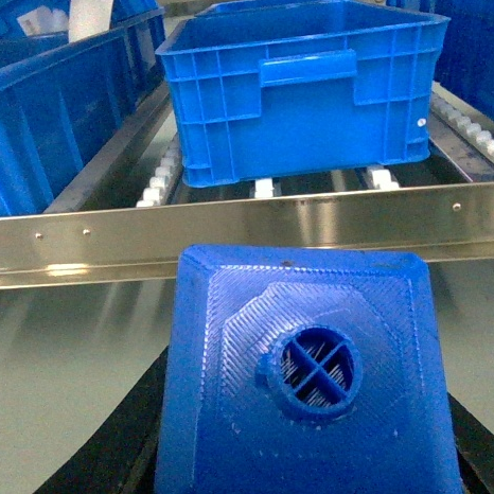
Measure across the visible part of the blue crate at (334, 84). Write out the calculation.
True size: about 29.6 cm
Edge pixels: (174, 104), (433, 73)
Apparent size = sqrt((433 - 174)^2 + (104 - 73)^2) = 261 px
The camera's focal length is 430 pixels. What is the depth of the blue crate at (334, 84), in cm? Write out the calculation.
Distance = focal length * true size / apparent size = 430 * 29.6 / 261 = 48.8 cm
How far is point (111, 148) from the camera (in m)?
0.653
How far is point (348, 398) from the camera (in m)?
0.062
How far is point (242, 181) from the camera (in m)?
0.544
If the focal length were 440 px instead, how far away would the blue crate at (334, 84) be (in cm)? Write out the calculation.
Distance = focal length * true size / apparent size = 440 * 29.6 / 261 = 49.9 cm
